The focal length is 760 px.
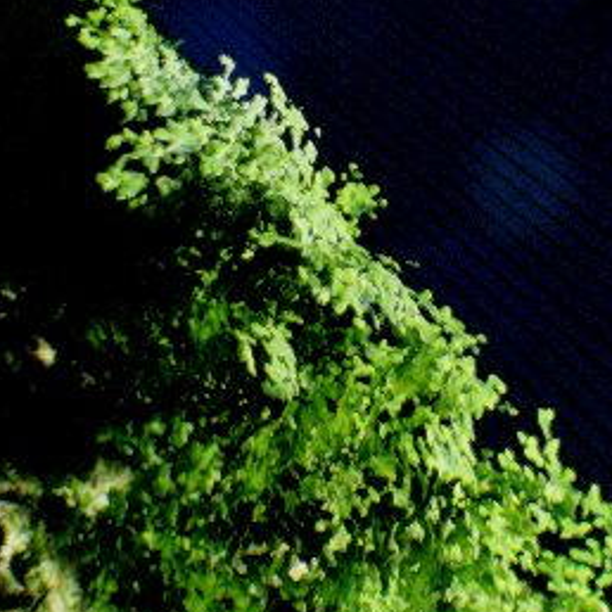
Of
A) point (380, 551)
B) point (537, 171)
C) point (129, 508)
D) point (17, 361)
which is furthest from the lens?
point (537, 171)

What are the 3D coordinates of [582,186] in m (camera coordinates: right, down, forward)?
(2.32, -1.01, 6.10)

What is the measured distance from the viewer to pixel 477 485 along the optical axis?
2.22 metres

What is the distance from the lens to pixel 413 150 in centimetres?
704

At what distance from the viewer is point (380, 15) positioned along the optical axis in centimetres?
755

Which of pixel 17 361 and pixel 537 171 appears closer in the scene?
pixel 17 361

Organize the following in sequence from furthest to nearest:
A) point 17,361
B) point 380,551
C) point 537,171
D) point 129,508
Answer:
point 537,171, point 17,361, point 129,508, point 380,551

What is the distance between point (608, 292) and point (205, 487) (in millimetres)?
4192

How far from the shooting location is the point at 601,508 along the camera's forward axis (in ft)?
9.18

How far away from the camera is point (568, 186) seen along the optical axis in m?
6.16

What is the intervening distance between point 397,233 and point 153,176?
428cm

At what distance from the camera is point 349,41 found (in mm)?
7699

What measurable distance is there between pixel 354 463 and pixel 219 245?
3.58 ft

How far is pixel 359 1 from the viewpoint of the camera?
7734mm

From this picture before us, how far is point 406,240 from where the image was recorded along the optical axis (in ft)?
22.7

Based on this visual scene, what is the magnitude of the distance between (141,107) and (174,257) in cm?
62

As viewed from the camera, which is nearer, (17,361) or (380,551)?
(380,551)

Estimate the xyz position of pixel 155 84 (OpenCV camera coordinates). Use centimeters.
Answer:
(-60, -89, 297)

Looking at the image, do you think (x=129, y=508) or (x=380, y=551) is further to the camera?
(x=129, y=508)

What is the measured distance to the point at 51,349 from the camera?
3531 mm

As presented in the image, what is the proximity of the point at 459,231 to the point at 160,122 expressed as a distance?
3.99m

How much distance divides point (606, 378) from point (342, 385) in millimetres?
3958

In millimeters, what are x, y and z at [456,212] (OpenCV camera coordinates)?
(1354, -868, 6686)
